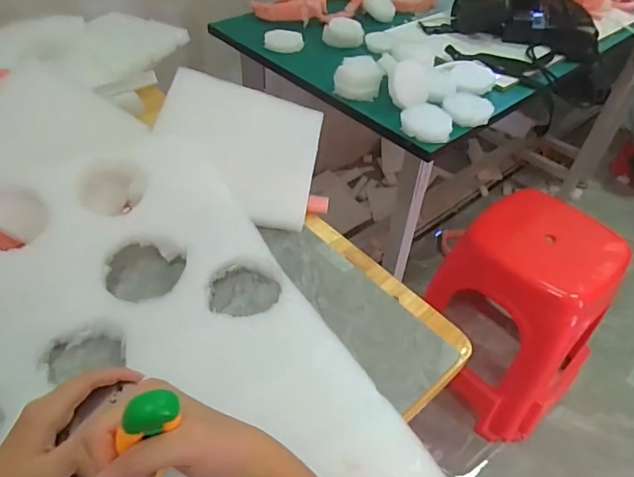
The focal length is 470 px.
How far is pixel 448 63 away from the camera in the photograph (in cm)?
86.7

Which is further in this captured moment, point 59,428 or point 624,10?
point 624,10

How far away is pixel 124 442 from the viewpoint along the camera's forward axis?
27.5cm

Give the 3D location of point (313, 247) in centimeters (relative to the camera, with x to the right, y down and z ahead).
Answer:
(-0.5, 1.1, 57.7)

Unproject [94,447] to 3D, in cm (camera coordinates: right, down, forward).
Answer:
(-12.5, 11.8, 26.7)

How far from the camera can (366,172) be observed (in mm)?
1828

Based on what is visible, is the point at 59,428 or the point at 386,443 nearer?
the point at 59,428

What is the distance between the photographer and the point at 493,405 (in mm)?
1072

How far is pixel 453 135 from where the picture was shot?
74.6cm

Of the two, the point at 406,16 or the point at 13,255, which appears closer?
the point at 13,255

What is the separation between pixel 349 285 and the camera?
53.8cm

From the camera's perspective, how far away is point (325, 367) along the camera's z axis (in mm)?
442

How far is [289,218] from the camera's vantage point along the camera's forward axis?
0.575 metres

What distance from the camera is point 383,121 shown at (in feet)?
2.485

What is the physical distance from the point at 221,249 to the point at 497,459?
93.7 centimetres

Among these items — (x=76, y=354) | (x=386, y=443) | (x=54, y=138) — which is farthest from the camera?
(x=54, y=138)

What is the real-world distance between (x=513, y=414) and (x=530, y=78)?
28.86 inches

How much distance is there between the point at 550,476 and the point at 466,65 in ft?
3.019

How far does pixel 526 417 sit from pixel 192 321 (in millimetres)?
942

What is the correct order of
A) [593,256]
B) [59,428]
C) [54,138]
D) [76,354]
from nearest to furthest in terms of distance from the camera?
[59,428] < [76,354] < [54,138] < [593,256]

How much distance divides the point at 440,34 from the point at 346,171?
0.863 meters

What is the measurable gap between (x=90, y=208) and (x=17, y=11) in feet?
2.550

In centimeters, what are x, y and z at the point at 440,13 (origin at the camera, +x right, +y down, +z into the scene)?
(28.7, -52.1, 109.7)
